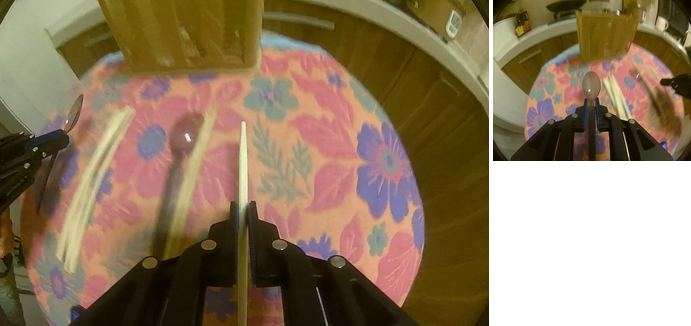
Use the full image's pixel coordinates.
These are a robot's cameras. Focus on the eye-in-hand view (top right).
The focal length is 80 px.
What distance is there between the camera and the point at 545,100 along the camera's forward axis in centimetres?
15.6

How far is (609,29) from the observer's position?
148mm

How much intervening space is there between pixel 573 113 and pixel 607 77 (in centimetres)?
14.0

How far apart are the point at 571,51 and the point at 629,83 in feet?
0.75

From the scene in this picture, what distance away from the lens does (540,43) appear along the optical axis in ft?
0.82

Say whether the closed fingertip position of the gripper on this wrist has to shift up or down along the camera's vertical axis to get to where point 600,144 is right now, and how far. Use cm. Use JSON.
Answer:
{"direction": "down", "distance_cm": 8.4}

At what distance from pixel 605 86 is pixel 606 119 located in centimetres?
11.0

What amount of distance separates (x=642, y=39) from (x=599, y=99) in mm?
686

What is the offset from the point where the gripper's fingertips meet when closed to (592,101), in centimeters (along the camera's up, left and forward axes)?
(0.2, -0.2, -0.5)

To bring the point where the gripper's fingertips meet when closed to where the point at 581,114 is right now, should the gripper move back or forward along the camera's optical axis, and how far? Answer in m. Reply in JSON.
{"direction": "back", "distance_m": 0.049}

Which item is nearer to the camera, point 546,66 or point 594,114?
point 594,114

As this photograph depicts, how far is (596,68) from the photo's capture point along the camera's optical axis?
213 millimetres

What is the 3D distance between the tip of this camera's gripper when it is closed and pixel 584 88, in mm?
29

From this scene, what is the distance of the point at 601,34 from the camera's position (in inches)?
6.11

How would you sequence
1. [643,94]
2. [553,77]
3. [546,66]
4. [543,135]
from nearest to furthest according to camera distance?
[543,135]
[643,94]
[553,77]
[546,66]

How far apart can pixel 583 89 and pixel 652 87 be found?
0.21 meters

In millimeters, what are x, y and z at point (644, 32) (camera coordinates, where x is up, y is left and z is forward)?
(419, -435, 417)

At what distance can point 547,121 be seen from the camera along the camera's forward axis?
0.13 m

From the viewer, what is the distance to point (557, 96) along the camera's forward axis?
6.40 inches

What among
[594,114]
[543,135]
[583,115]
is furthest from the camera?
[594,114]

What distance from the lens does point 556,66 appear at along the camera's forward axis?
0.22 metres

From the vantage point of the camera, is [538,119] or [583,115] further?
[538,119]

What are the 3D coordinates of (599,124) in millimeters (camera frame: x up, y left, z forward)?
(-42, -8, 68)

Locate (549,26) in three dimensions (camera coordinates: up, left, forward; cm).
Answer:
(23.2, 17.9, 21.7)

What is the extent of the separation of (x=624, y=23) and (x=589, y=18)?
3.90 inches

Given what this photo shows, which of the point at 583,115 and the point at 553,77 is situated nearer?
the point at 583,115

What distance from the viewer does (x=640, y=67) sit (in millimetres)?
225
